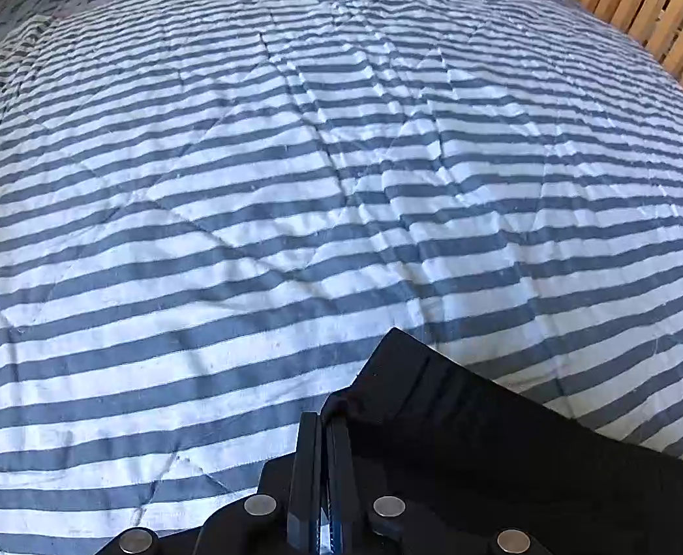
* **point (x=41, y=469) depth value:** 123 millimeters
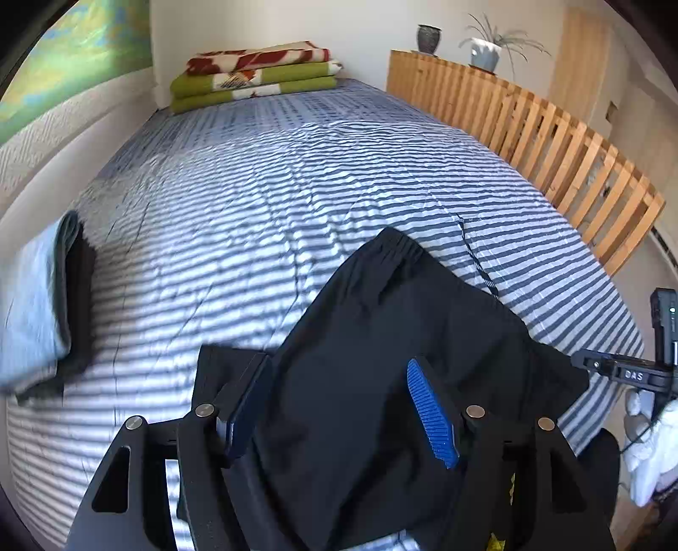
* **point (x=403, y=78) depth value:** 940 millimeters
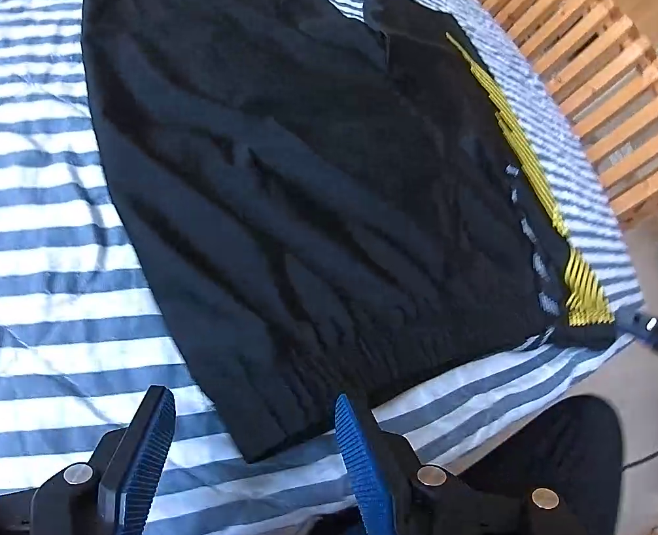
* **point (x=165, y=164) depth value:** 179 millimeters
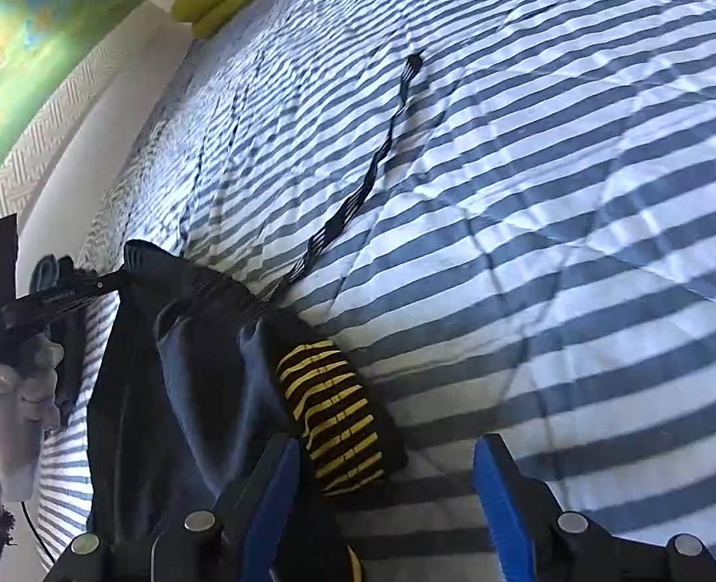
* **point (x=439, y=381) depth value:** 157 millimeters
